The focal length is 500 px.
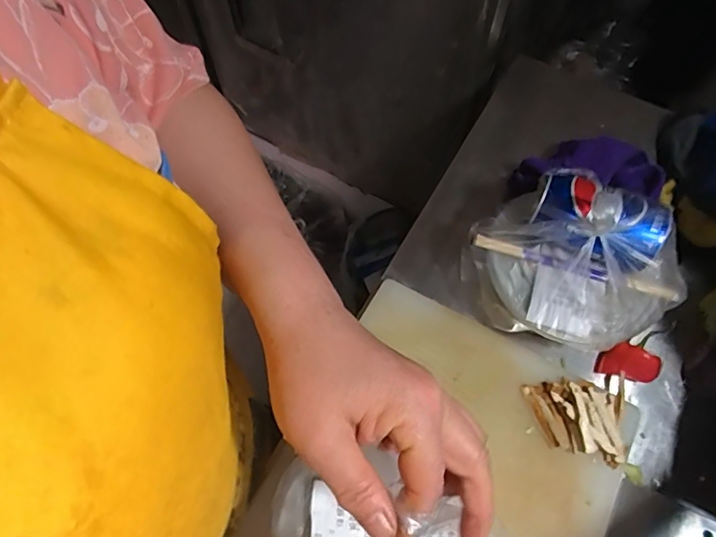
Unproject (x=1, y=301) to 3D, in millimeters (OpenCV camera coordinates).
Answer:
(-110, 10, 154)

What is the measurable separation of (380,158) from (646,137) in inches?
18.59

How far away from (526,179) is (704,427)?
0.31 metres

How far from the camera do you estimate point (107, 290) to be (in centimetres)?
17.7

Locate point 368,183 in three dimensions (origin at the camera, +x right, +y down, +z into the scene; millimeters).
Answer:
(23, -191, 1126)

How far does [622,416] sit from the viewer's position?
48.7 centimetres

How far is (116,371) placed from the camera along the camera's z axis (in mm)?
177

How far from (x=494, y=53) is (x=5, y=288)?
0.70 metres

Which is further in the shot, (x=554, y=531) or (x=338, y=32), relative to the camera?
(x=338, y=32)

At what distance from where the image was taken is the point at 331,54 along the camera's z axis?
2.926ft

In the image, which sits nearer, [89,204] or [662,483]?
[89,204]

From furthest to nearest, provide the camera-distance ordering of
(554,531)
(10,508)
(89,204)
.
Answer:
(554,531) → (89,204) → (10,508)

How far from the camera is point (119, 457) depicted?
177mm

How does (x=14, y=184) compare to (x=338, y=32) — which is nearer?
(x=14, y=184)

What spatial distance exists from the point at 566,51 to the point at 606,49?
8.4 centimetres

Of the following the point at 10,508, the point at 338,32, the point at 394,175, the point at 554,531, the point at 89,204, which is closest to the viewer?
the point at 10,508

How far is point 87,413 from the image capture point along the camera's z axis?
0.17 metres

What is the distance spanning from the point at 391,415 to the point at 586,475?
32.0 cm

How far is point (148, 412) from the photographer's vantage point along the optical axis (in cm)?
18.8

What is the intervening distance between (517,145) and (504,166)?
0.259 feet

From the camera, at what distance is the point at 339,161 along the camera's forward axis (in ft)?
3.61

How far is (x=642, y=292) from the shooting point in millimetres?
476

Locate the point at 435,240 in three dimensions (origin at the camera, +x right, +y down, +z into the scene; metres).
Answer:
(0.088, -0.032, 0.579)
